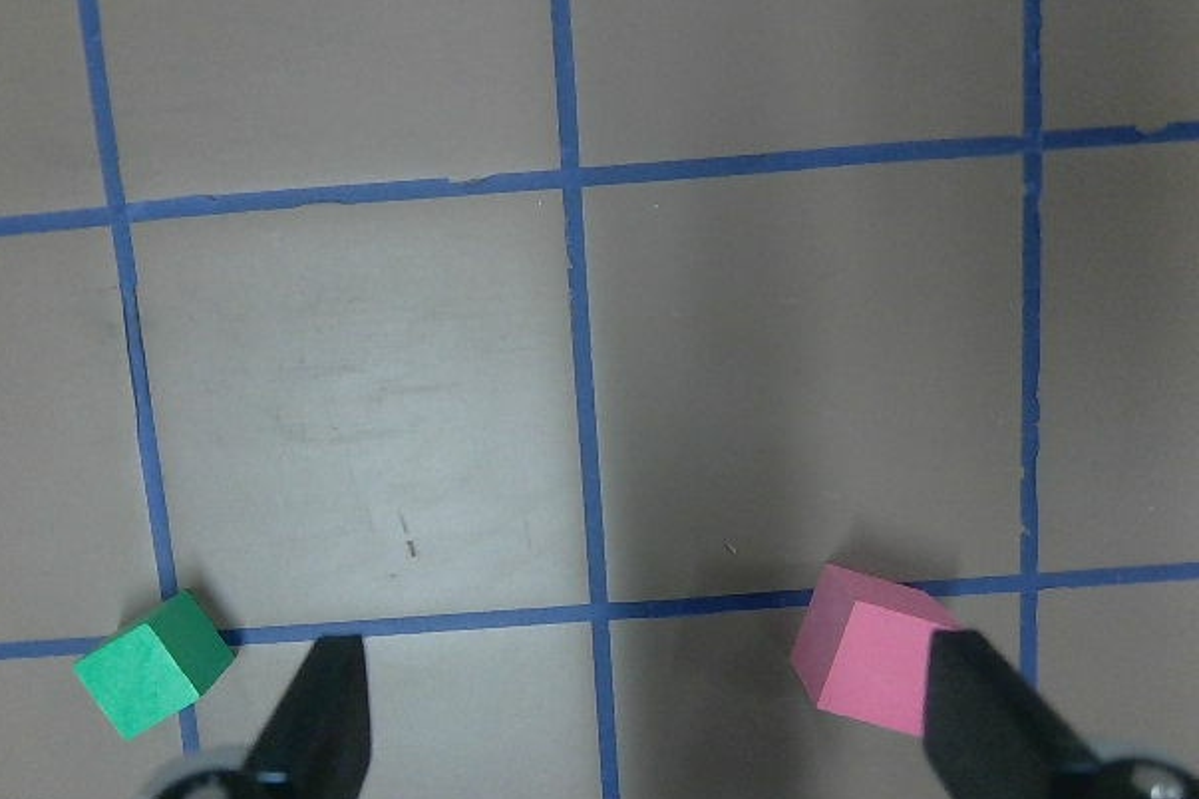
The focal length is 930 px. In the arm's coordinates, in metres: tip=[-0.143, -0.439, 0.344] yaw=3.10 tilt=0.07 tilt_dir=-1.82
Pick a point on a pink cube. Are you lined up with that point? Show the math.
Pink cube: at (861, 654)
Where the gripper would land: (606, 410)
Gap right in the image ≈ 0.123 m
Gap up in the image ≈ -0.116 m
Image right, in the arm's axes = (cos(yaw), sin(yaw)) = (cos(3.10), sin(3.10)) = (-0.999, 0.042)
Image up, in the arm's axes = (-sin(yaw), cos(yaw)) = (-0.042, -0.999)
Move = gap right · image right + gap up · image up = 0.123 · (-0.999, 0.042) + (-0.116) · (-0.042, -0.999) = (-0.118, 0.121) m
Goal = tip + move = (-0.143, -0.439) + (-0.118, 0.121) = (-0.261, -0.318) m
Length of the move = √((-0.118)² + 0.121²) = 0.169 m
Lined up (within 0.02 m)? 0.169 ≥ 0.02, so no
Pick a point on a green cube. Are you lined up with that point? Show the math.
Green cube: at (168, 656)
Where the gripper would land: (606, 410)
Gap right in the image ≈ -0.224 m
Gap up in the image ≈ -0.116 m
Image right, in the arm's axes = (cos(yaw), sin(yaw)) = (cos(3.10), sin(3.10)) = (-0.999, 0.042)
Image up, in the arm's axes = (-sin(yaw), cos(yaw)) = (-0.042, -0.999)
Move = gap right · image right + gap up · image up = -0.224 · (-0.999, 0.042) + (-0.116) · (-0.042, -0.999) = (0.229, 0.106) m
Goal = tip + move = (-0.143, -0.439) + (0.229, 0.106) = (0.086, -0.333) m
Length of the move = √(0.229² + 0.106²) = 0.252 m
Lined up (within 0.02 m)? 0.252 ≥ 0.02, so no
